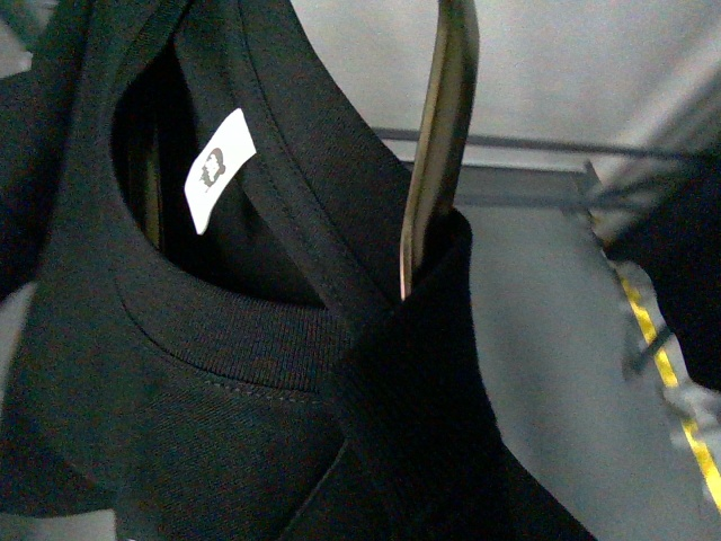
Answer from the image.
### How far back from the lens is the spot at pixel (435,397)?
7 centimeters.

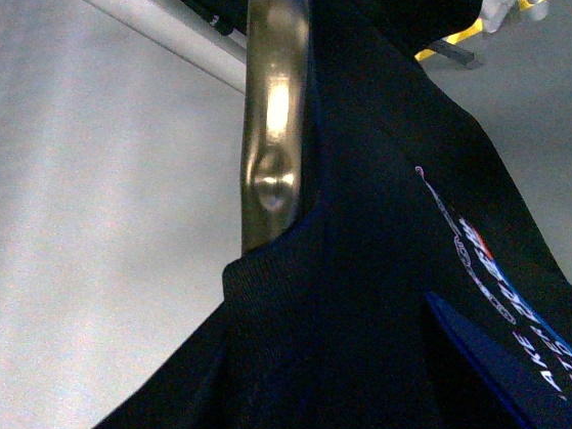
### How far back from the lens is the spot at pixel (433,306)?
9 centimeters.

